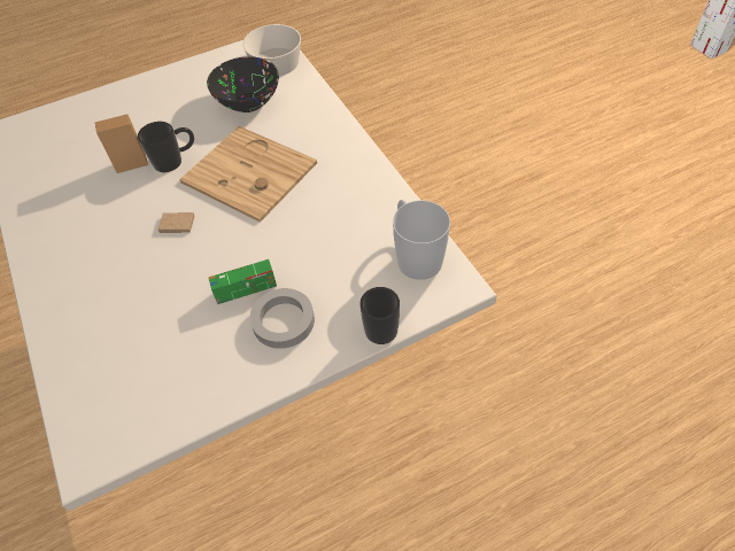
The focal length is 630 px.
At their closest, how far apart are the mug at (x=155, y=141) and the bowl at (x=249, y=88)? 0.104 metres
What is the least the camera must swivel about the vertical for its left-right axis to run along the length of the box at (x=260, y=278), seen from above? 20 degrees
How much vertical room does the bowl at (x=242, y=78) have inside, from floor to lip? 0.066 metres
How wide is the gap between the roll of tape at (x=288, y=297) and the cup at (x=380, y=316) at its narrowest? 0.089 metres
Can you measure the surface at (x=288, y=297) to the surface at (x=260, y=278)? 0.063 metres
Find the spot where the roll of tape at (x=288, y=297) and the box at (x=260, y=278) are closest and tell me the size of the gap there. 0.023 metres
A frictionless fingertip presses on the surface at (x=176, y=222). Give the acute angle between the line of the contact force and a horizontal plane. 90 degrees
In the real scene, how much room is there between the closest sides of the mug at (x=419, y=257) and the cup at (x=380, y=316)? 0.084 metres
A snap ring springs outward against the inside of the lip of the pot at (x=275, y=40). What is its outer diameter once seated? 0.135 metres
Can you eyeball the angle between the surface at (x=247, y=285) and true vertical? 1 degree
